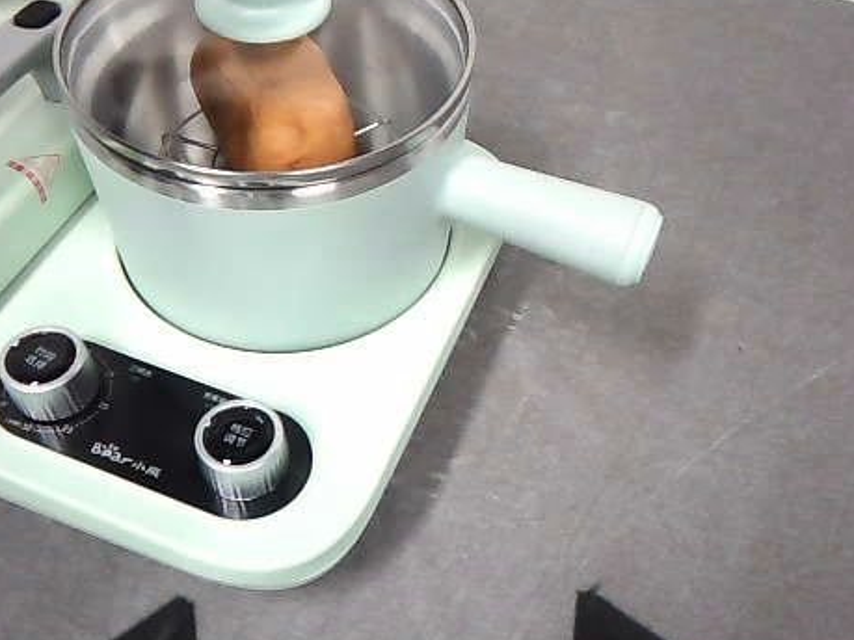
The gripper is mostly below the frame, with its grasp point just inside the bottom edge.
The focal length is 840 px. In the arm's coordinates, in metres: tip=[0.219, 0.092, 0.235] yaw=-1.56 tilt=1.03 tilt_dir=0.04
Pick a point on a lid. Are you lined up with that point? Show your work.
Lid: at (393, 38)
Spot straight below the gripper: below the image
Gap right in the image ≈ 0.001 m
Gap up in the image ≈ 0.295 m
Image right, in the arm's axes = (cos(yaw), sin(yaw)) = (cos(-1.56), sin(-1.56)) = (0.011, -1.000)
Image up, in the arm's axes = (-sin(yaw), cos(yaw)) = (1.000, 0.011)
Move = gap right × image right + gap up × image up = 0.001 × (0.011, -1.000) + 0.295 × (1.000, 0.011) = (0.295, 0.002) m
Target = tip + move = (0.219, 0.092) + (0.295, 0.002) = (0.514, 0.094) m
Length of the move = √(0.295² + 0.002²) = 0.295 m
Lined up (within 0.02 m)? 0.295 ≥ 0.02, so no
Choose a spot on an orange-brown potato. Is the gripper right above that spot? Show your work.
Orange-brown potato: at (274, 99)
Spot straight below the gripper: below the image
Gap right in the image ≈ -0.043 m
Gap up in the image ≈ 0.236 m
Image right, in the arm's axes = (cos(yaw), sin(yaw)) = (cos(-1.56), sin(-1.56)) = (0.011, -1.000)
Image up, in the arm's axes = (-sin(yaw), cos(yaw)) = (1.000, 0.011)
Move = gap right × image right + gap up × image up = -0.043 × (0.011, -1.000) + 0.236 × (1.000, 0.011) = (0.236, 0.046) m
Target = tip + move = (0.219, 0.092) + (0.236, 0.046) = (0.455, 0.138) m
Length of the move = √(0.236² + 0.046²) = 0.240 m
Lined up (within 0.02 m)? 0.240 ≥ 0.02, so no
